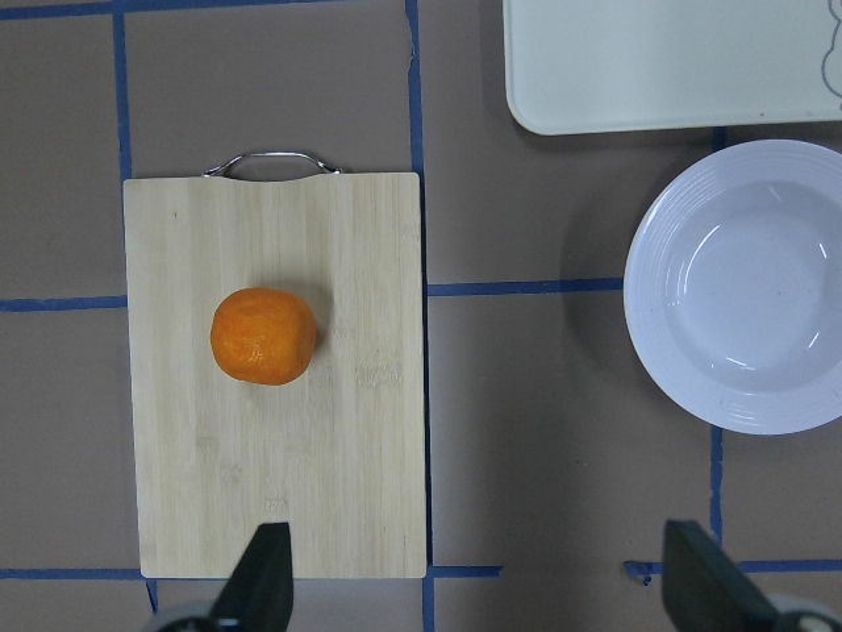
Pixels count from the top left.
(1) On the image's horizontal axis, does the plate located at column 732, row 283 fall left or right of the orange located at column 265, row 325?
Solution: Right.
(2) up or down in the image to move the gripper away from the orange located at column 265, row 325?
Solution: Down.
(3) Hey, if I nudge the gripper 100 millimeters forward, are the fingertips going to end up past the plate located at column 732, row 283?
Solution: Nope.
